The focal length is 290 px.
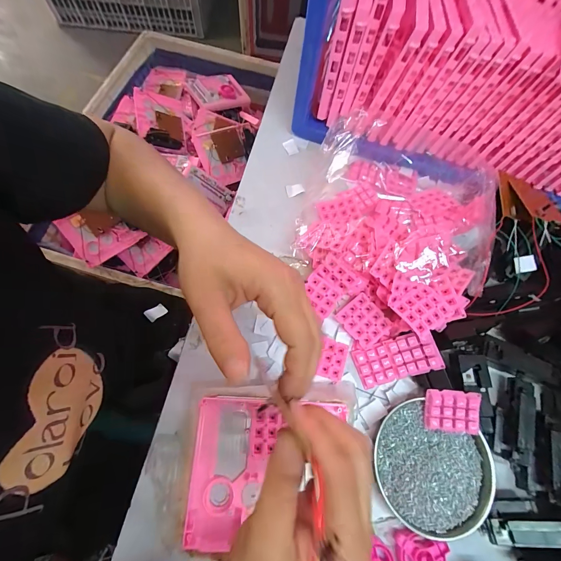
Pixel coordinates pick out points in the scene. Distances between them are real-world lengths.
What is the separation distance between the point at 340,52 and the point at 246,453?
1.661 ft

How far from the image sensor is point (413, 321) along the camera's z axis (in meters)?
0.338

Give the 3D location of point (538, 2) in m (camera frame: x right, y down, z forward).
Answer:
(0.342, -0.369, 0.382)

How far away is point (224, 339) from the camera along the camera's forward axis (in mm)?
162

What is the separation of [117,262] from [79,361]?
0.514 metres

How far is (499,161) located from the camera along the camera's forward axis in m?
0.444

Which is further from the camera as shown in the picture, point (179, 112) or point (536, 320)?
point (179, 112)

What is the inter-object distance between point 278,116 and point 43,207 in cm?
37.1

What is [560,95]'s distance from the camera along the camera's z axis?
1.155 feet

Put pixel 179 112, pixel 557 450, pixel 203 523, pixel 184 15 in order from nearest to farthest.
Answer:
pixel 203 523 < pixel 557 450 < pixel 179 112 < pixel 184 15

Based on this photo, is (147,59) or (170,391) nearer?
(170,391)

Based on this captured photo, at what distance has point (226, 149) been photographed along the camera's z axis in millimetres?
750

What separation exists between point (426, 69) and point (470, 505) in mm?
527

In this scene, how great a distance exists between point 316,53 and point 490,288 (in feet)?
1.319

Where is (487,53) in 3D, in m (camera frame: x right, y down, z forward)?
(0.245, -0.269, 0.341)

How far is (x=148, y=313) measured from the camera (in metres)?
0.440

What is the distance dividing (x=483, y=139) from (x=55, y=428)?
60.8cm

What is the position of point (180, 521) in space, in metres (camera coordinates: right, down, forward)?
(-0.100, 0.240, 0.286)

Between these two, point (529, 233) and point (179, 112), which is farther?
point (179, 112)

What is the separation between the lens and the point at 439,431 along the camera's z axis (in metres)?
0.346

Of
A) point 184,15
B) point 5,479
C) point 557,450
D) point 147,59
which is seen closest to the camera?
point 5,479

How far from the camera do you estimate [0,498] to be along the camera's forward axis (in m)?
0.193

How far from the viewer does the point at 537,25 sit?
39.3cm
